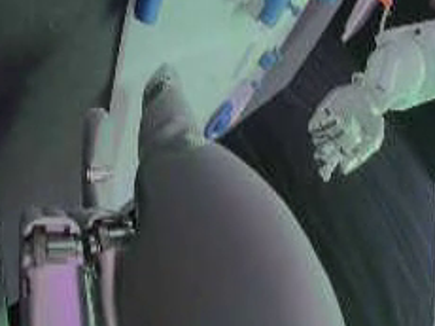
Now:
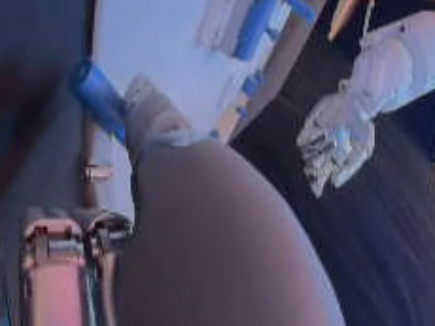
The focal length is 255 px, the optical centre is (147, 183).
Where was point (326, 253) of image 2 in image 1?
[323, 250]
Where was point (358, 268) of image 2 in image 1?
[354, 270]
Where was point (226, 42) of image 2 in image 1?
[253, 2]
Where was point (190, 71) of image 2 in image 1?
[216, 26]
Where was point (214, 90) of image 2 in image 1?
[235, 55]
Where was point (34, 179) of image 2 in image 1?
[60, 98]
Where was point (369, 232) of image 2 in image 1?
[367, 237]
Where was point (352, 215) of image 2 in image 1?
[352, 217]
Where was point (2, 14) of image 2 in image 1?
out of view
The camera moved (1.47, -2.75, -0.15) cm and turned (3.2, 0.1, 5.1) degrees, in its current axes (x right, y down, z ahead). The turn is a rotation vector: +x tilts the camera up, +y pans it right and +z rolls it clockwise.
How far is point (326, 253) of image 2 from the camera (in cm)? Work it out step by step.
In image 1: (323, 250)
Lens distortion: too large to triangulate
Depth by eye ≈ 109.0 cm
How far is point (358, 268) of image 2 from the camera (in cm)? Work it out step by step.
In image 1: (354, 270)
Lens distortion: too large to triangulate
Depth by eye ≈ 107.0 cm
